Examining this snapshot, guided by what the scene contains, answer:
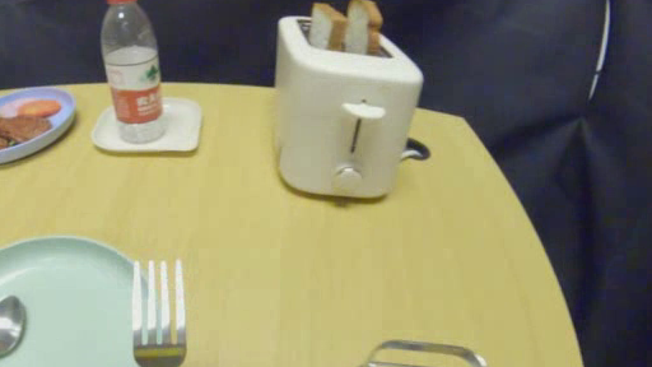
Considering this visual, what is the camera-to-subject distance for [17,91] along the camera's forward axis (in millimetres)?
555

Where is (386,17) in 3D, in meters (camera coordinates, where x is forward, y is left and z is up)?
(0.666, -0.135, 0.335)

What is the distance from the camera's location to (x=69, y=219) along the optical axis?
34.6 cm

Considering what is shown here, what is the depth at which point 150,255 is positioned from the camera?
1.088ft

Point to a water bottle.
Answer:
(133, 65)

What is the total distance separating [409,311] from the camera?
34.0 cm

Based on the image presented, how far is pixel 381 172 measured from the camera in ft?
1.36

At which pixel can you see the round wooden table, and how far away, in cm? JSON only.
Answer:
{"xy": [260, 233], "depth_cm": 38.2}

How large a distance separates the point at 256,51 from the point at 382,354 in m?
0.59

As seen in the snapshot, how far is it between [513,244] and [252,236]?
0.31 metres

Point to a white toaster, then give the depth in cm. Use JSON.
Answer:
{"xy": [344, 106], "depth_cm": 35.8}

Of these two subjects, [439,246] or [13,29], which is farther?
[13,29]

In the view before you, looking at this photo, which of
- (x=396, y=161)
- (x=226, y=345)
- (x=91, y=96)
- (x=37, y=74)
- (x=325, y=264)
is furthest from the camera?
(x=37, y=74)

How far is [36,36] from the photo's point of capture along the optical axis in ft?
1.95

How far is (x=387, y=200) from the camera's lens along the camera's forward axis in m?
0.46

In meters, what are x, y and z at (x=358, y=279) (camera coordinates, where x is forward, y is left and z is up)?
(0.358, -0.031, -0.095)

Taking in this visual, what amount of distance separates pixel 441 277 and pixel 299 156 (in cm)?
19.2

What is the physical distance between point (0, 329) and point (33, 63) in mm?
655

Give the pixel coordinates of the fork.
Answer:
(158,320)

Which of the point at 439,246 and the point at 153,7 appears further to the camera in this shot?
the point at 153,7

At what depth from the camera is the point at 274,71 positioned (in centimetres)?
71.7
